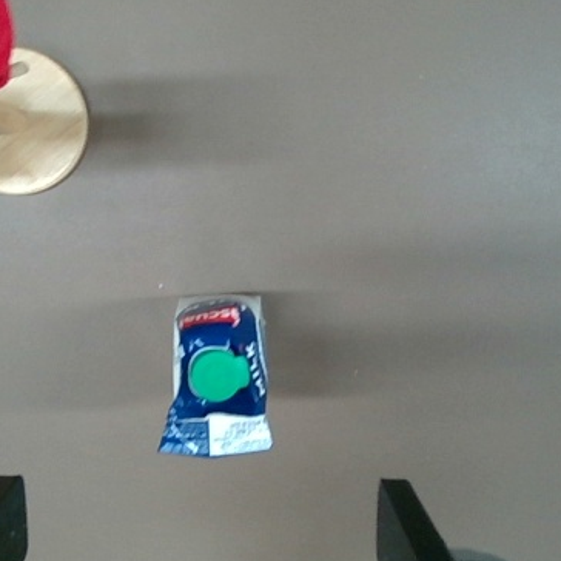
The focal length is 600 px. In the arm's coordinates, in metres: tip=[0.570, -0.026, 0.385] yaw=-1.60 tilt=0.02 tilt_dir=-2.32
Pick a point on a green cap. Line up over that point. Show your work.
Green cap: pixel (219, 373)
Where the gripper would land: (218, 359)
Offset right in the image ~ 0.000 m
Offset up in the image ~ -0.009 m
Image right, in the arm's axes = (cos(yaw), sin(yaw)) = (cos(-1.60), sin(-1.60)) = (-0.029, -1.000)
Image up, in the arm's axes = (-sin(yaw), cos(yaw)) = (1.000, -0.029)
Move = offset right * image right + offset up * image up = 0.000 * (-0.029, -1.000) + (-0.009) * (1.000, -0.029) = (-0.009, 0.000) m
Goal = tip + move = (0.570, -0.026) + (-0.009, 0.000) = (0.561, -0.026) m
Length of the move = sqrt((-0.009)**2 + 0.000**2) = 0.009 m
Lined up already (within 0.02 m)? 0.009 < 0.02, so yes
